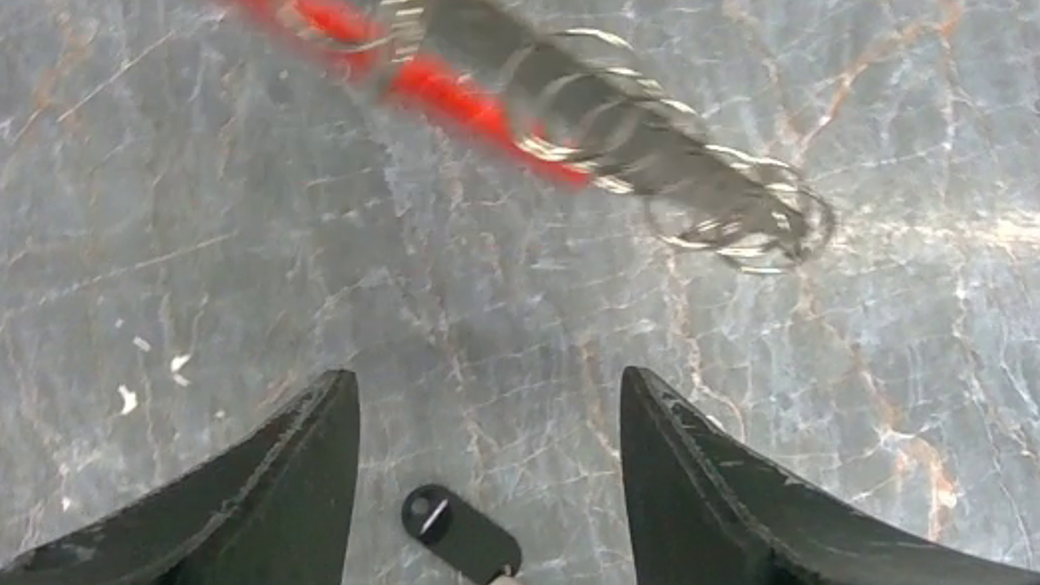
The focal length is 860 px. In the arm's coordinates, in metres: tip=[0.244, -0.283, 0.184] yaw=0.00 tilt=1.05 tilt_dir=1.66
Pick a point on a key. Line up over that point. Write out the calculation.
Key: at (484, 560)
Spot straight below the gripper: (556, 403)
Gap right in the picture ~ -0.026 m
Gap up in the picture ~ -0.055 m
Picture right, in the arm's axes = (cos(yaw), sin(yaw)) = (cos(0.00), sin(0.00)) = (1.000, 0.000)
Picture up, in the arm's axes = (-sin(yaw), cos(yaw)) = (0.000, 1.000)
Move = gap right * picture right + gap up * picture up = -0.026 * (1.000, 0.000) + (-0.055) * (0.000, 1.000) = (-0.026, -0.055) m
Goal = tip + move = (0.244, -0.283) + (-0.026, -0.055) = (0.218, -0.338) m
Distance to move = sqrt((-0.026)**2 + (-0.055)**2) = 0.061 m
Lined up before moving (within 0.02 m)? 0.061 >= 0.02, so no
